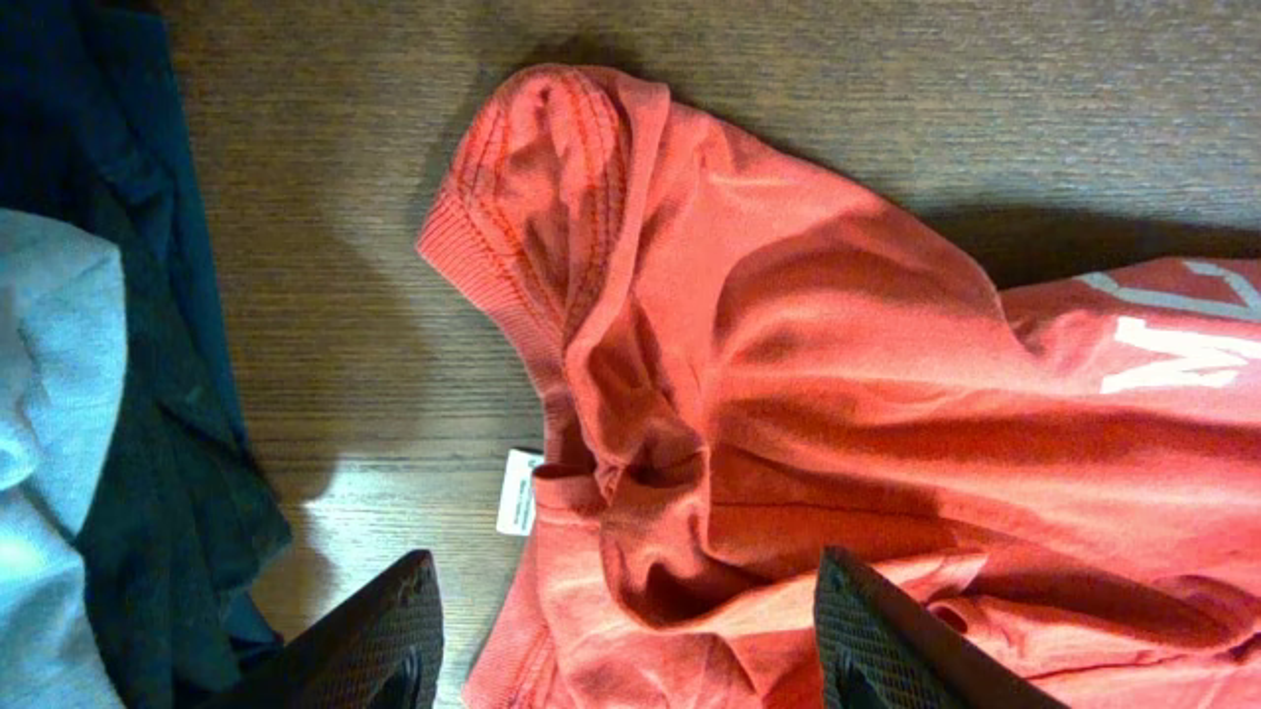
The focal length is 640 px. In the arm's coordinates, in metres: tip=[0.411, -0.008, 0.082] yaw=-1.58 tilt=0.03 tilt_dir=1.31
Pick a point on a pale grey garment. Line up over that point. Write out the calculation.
Pale grey garment: pixel (64, 323)
Where the gripper would land: (638, 367)
Error right in the picture ≈ -0.105 m
Error up in the picture ≈ 0.025 m
Picture right, in the arm's axes = (cos(yaw), sin(yaw)) = (cos(-1.58), sin(-1.58)) = (-0.009, -1.000)
Picture up, in the arm's axes = (-sin(yaw), cos(yaw)) = (1.000, -0.009)
Move = error right × picture right + error up × picture up = -0.105 × (-0.009, -1.000) + 0.025 × (1.000, -0.009) = (0.026, 0.105) m
Goal = tip + move = (0.411, -0.008) + (0.026, 0.105) = (0.437, 0.097) m
Distance to move = √(0.026² + 0.105²) = 0.108 m
Lined up already (within 0.02 m)? 0.108 ≥ 0.02, so no
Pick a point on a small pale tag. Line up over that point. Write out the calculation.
Small pale tag: pixel (515, 520)
Where the gripper would land: (638, 367)
Error right in the picture ≈ -0.039 m
Error up in the picture ≈ -0.068 m
Picture right, in the arm's axes = (cos(yaw), sin(yaw)) = (cos(-1.58), sin(-1.58)) = (-0.009, -1.000)
Picture up, in the arm's axes = (-sin(yaw), cos(yaw)) = (1.000, -0.009)
Move = error right × picture right + error up × picture up = -0.039 × (-0.009, -1.000) + (-0.068) × (1.000, -0.009) = (-0.068, 0.040) m
Goal = tip + move = (0.411, -0.008) + (-0.068, 0.040) = (0.343, 0.032) m
Distance to move = √((-0.068)² + 0.040²) = 0.079 m
Lined up already (within 0.02 m)? 0.079 ≥ 0.02, so no
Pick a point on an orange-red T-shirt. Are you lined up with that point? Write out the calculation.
Orange-red T-shirt: pixel (812, 396)
Where the gripper would land: (638, 367)
Error right in the picture ≈ 0.046 m
Error up in the picture ≈ -0.012 m
Picture right, in the arm's axes = (cos(yaw), sin(yaw)) = (cos(-1.58), sin(-1.58)) = (-0.009, -1.000)
Picture up, in the arm's axes = (-sin(yaw), cos(yaw)) = (1.000, -0.009)
Move = error right × picture right + error up × picture up = 0.046 × (-0.009, -1.000) + (-0.012) × (1.000, -0.009) = (-0.012, -0.046) m
Goal = tip + move = (0.411, -0.008) + (-0.012, -0.046) = (0.399, -0.054) m
Distance to move = √((-0.012)² + (-0.046)²) = 0.048 m
Lined up (within 0.02 m)? 0.048 ≥ 0.02, so no
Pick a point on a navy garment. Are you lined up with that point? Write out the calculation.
Navy garment: pixel (186, 530)
Where the gripper would land: (638, 367)
Error right in the picture ≈ -0.108 m
Error up in the picture ≈ -0.034 m
Picture right, in the arm's axes = (cos(yaw), sin(yaw)) = (cos(-1.58), sin(-1.58)) = (-0.009, -1.000)
Picture up, in the arm's axes = (-sin(yaw), cos(yaw)) = (1.000, -0.009)
Move = error right × picture right + error up × picture up = -0.108 × (-0.009, -1.000) + (-0.034) × (1.000, -0.009) = (-0.033, 0.108) m
Goal = tip + move = (0.411, -0.008) + (-0.033, 0.108) = (0.378, 0.100) m
Distance to move = √((-0.033)² + 0.108²) = 0.113 m
Lined up (within 0.02 m)? 0.113 ≥ 0.02, so no
